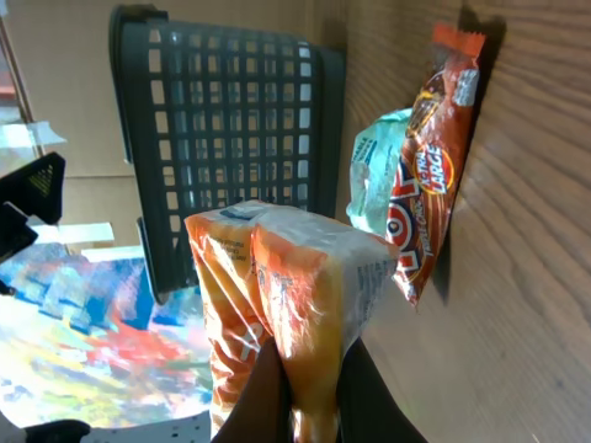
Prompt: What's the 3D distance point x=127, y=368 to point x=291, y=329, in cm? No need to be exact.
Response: 131

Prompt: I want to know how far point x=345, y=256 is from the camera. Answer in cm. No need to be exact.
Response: 7

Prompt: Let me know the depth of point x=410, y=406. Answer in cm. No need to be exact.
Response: 33

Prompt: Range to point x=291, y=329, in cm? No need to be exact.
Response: 8

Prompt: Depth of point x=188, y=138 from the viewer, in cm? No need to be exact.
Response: 51

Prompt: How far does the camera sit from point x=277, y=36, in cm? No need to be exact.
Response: 53

